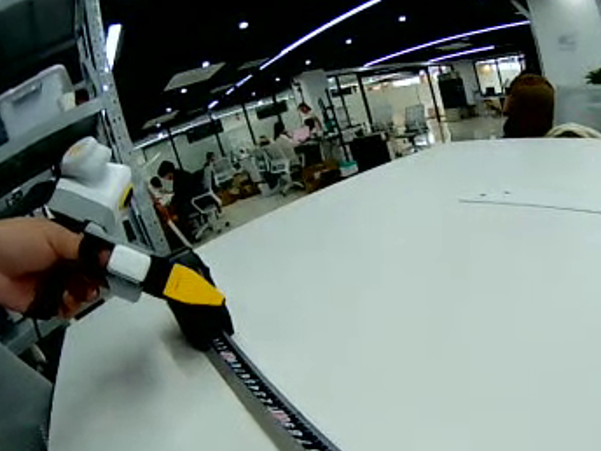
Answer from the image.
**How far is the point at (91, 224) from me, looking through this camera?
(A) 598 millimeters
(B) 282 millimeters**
(B)

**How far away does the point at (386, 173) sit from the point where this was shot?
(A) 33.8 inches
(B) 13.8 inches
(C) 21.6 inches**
(A)

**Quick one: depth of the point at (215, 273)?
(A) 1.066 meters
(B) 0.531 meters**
(B)

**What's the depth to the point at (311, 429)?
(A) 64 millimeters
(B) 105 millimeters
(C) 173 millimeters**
(C)

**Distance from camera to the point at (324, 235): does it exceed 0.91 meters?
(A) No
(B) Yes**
(A)

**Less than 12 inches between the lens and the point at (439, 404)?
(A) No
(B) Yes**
(B)

